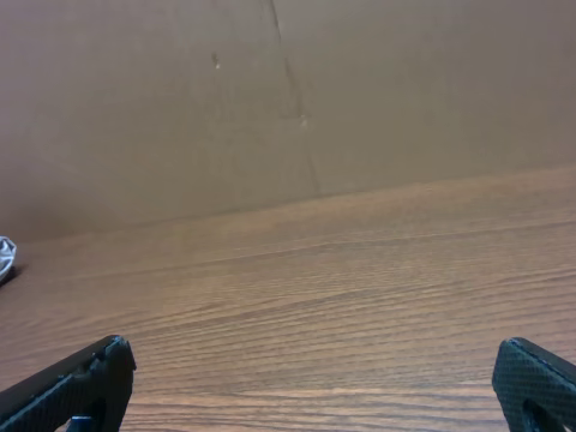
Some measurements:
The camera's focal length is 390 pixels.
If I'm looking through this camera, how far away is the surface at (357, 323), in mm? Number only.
364
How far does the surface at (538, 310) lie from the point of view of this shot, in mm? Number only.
319
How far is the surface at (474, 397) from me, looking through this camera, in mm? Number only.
266
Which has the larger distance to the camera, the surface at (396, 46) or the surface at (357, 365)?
surface at (396, 46)
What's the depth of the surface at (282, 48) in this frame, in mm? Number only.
547
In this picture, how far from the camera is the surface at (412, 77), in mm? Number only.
533
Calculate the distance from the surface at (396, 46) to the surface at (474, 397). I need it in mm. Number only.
440
